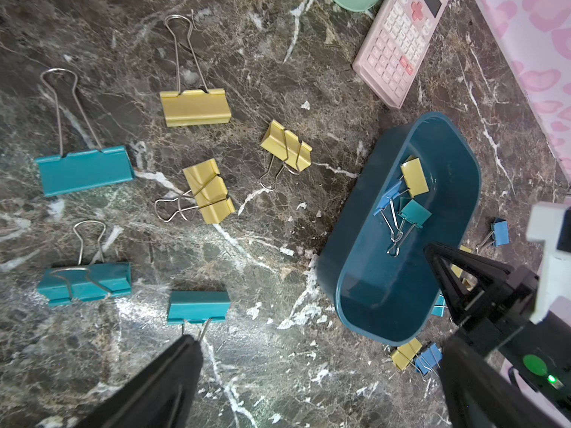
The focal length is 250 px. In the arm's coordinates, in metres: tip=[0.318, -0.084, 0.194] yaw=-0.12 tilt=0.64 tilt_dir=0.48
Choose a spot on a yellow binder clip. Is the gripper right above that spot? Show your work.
Yellow binder clip: pixel (193, 107)
Going straight down, the gripper lands at: (223, 241)
Error right in the picture ≈ -0.022 m
Error up in the picture ≈ 0.113 m
Picture right, in the arm's axes = (cos(yaw), sin(yaw)) = (cos(-0.12), sin(-0.12)) = (0.993, -0.120)
Picture up, in the arm's axes = (-sin(yaw), cos(yaw)) = (0.120, 0.993)
Move = error right × picture right + error up × picture up = -0.022 × (0.993, -0.120) + 0.113 × (0.120, 0.993) = (-0.008, 0.115) m
New position = tip + move = (0.318, -0.084) + (-0.008, 0.115) = (0.310, 0.031) m
Distance to move = √((-0.008)² + 0.115²) = 0.115 m
Lined up (within 0.02 m)? 0.115 ≥ 0.02, so no
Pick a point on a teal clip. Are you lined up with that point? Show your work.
Teal clip: pixel (86, 169)
Going straight down, the gripper lands at: (223, 241)
Error right in the picture ≈ -0.093 m
Error up in the picture ≈ 0.065 m
Picture right, in the arm's axes = (cos(yaw), sin(yaw)) = (cos(-0.12), sin(-0.12)) = (0.993, -0.120)
Picture up, in the arm's axes = (-sin(yaw), cos(yaw)) = (0.120, 0.993)
Move = error right × picture right + error up × picture up = -0.093 × (0.993, -0.120) + 0.065 × (0.120, 0.993) = (-0.085, 0.076) m
New position = tip + move = (0.318, -0.084) + (-0.085, 0.076) = (0.233, -0.008) m
Distance to move = √((-0.085)² + 0.076²) = 0.114 m
Lined up (within 0.02 m)? 0.114 ≥ 0.02, so no
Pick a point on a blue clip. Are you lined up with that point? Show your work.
Blue clip: pixel (196, 307)
Going straight down, the gripper lands at: (223, 241)
Error right in the picture ≈ -0.029 m
Error up in the picture ≈ -0.051 m
Picture right, in the arm's axes = (cos(yaw), sin(yaw)) = (cos(-0.12), sin(-0.12)) = (0.993, -0.120)
Picture up, in the arm's axes = (-sin(yaw), cos(yaw)) = (0.120, 0.993)
Move = error right × picture right + error up × picture up = -0.029 × (0.993, -0.120) + (-0.051) × (0.120, 0.993) = (-0.035, -0.047) m
New position = tip + move = (0.318, -0.084) + (-0.035, -0.047) = (0.283, -0.131) m
Distance to move = √((-0.035)² + (-0.047)²) = 0.059 m
Lined up (within 0.02 m)? 0.059 ≥ 0.02, so no
